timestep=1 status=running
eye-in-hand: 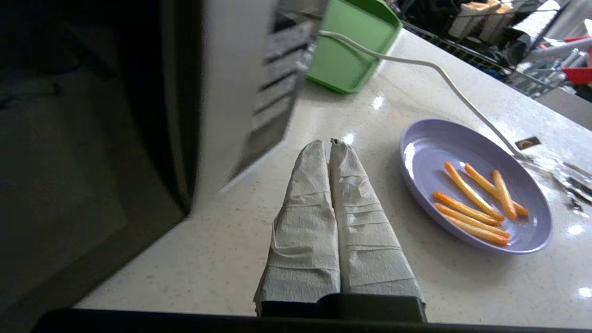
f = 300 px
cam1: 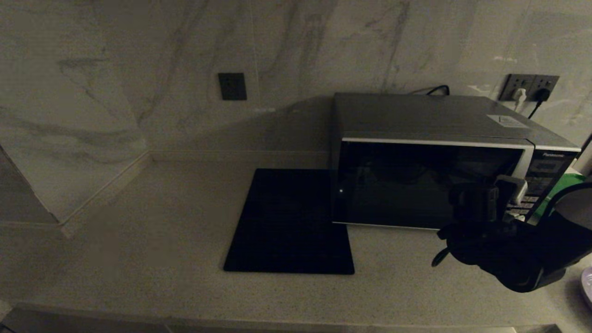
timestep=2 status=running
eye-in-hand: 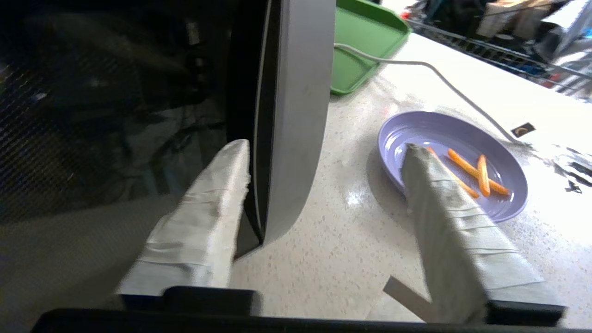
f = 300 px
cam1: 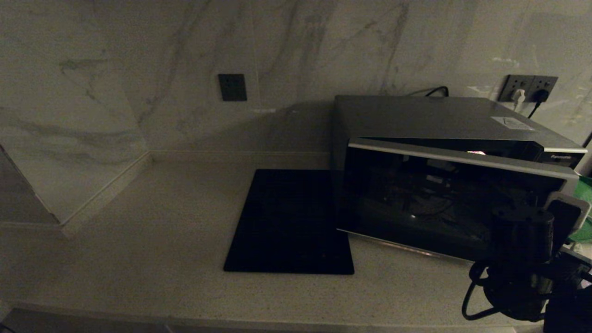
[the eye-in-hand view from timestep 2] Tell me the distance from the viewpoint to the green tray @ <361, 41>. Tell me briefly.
Somewhere near 62.8 cm.
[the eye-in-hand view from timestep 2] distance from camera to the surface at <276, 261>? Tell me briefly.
Close to 28.6 cm.
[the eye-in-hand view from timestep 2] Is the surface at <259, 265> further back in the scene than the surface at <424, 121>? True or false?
False
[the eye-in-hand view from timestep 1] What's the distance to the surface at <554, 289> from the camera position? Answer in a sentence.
The depth is 31.3 cm.
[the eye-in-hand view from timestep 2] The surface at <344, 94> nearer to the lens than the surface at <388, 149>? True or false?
False
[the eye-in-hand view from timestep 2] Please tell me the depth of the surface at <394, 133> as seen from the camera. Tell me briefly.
Depth: 42.7 cm.
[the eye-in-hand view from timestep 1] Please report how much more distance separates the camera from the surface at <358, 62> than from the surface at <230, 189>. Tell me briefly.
Roughly 22.0 cm.
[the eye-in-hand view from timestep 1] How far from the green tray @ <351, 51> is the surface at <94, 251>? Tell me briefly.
Just about 45.8 cm.
